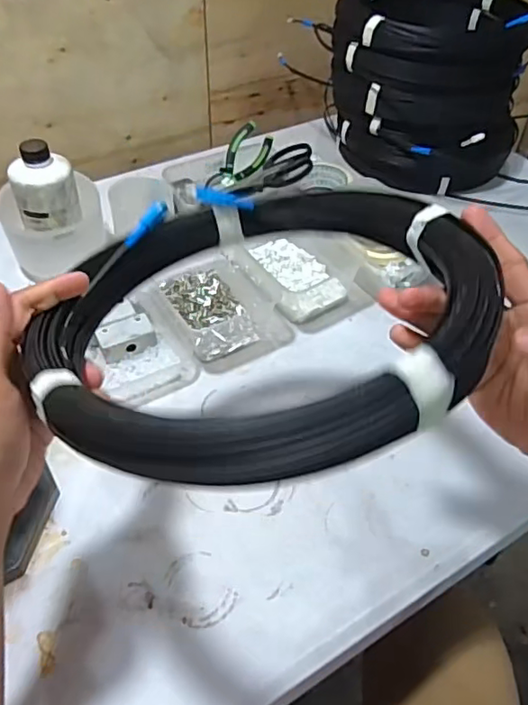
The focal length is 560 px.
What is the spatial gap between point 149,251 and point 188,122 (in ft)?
2.322

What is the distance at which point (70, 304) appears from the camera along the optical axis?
367 mm

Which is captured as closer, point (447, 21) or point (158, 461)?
point (158, 461)

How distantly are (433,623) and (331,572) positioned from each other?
20.3 centimetres

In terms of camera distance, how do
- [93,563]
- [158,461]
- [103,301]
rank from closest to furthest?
1. [158,461]
2. [103,301]
3. [93,563]

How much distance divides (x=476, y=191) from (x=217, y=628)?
0.734 meters

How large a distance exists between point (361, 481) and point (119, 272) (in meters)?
0.306

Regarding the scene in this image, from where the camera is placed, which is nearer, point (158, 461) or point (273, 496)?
point (158, 461)

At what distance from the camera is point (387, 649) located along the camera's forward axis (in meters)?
0.628

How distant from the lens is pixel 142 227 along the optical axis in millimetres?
425

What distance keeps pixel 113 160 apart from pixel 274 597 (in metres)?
0.829

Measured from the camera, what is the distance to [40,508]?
1.676 ft

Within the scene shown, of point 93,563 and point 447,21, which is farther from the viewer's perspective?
point 447,21

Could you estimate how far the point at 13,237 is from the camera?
0.703 metres

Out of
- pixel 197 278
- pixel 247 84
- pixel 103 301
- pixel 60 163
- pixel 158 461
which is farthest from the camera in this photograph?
pixel 247 84

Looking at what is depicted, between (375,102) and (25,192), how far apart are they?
49.3 centimetres

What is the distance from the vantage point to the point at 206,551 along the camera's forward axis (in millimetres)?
502

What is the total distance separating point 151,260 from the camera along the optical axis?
43.8 centimetres

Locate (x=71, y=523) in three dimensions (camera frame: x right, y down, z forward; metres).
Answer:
(-0.177, 0.157, 0.518)

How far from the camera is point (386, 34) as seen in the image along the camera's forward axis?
2.495 ft

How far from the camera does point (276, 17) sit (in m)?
1.002

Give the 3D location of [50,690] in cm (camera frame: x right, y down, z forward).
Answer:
(-16.1, 25.5, 42.6)

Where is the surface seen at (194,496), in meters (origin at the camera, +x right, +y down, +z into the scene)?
(-0.067, 0.137, 0.539)
